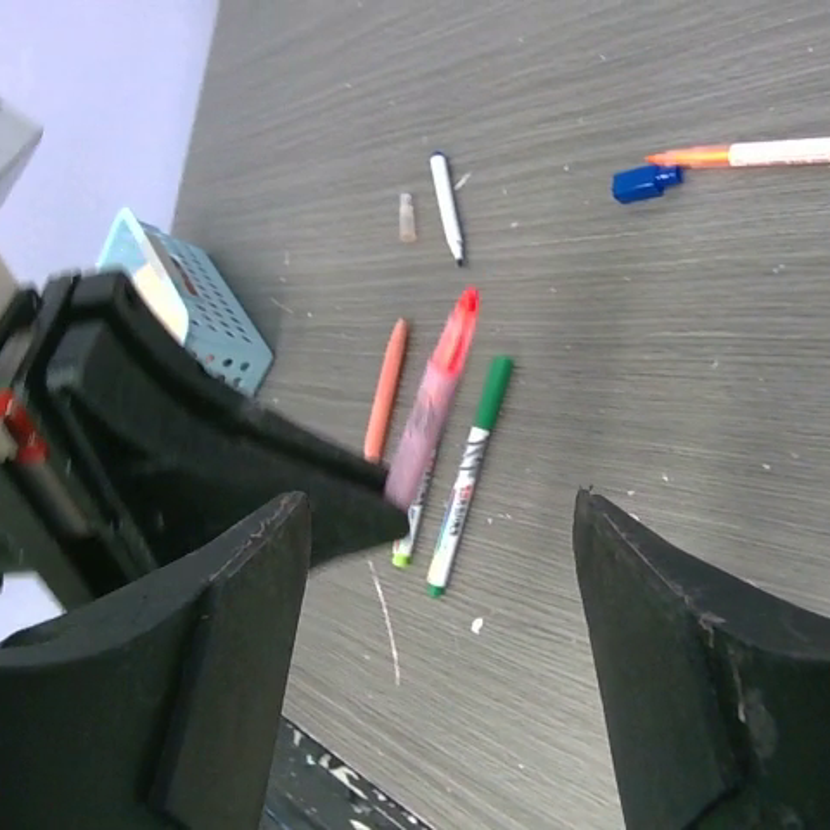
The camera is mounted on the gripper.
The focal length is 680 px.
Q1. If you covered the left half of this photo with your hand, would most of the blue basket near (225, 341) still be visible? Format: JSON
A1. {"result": "no"}

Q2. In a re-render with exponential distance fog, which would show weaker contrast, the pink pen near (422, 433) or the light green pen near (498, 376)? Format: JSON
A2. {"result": "the light green pen"}

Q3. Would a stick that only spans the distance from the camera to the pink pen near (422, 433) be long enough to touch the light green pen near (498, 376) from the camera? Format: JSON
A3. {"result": "no"}

